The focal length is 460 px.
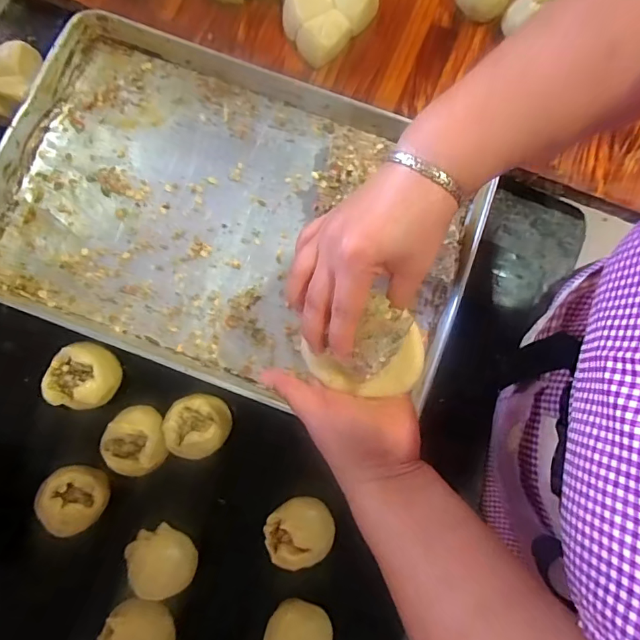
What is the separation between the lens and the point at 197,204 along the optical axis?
622 mm

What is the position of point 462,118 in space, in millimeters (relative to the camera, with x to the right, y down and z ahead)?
(93, -132, 292)

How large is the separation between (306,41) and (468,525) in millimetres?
592

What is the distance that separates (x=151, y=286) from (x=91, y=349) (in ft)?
0.346

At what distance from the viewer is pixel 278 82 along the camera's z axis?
0.607 m

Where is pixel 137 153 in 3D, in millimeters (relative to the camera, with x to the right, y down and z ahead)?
(-253, -231, 629)

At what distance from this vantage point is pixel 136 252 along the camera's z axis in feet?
2.011

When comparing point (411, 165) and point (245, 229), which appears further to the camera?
point (245, 229)

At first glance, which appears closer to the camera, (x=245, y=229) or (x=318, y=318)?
(x=318, y=318)

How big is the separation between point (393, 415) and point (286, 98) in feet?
1.559

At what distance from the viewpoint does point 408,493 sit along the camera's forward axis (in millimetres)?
329

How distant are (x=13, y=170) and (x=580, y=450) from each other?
2.310 ft

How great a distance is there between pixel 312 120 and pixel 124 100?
0.868ft

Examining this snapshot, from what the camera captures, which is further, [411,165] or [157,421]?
[157,421]

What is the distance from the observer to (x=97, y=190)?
62.0 cm

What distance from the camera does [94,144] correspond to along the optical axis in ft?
2.042

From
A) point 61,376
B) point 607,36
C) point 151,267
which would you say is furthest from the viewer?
point 151,267

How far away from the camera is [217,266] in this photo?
61.0cm

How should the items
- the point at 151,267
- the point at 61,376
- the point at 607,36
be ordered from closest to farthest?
the point at 607,36, the point at 61,376, the point at 151,267

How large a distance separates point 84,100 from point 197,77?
0.521ft

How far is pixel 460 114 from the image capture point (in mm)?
291

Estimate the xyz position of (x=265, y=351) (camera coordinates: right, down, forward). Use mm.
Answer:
(-70, 40, 593)

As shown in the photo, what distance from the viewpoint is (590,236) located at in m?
0.757
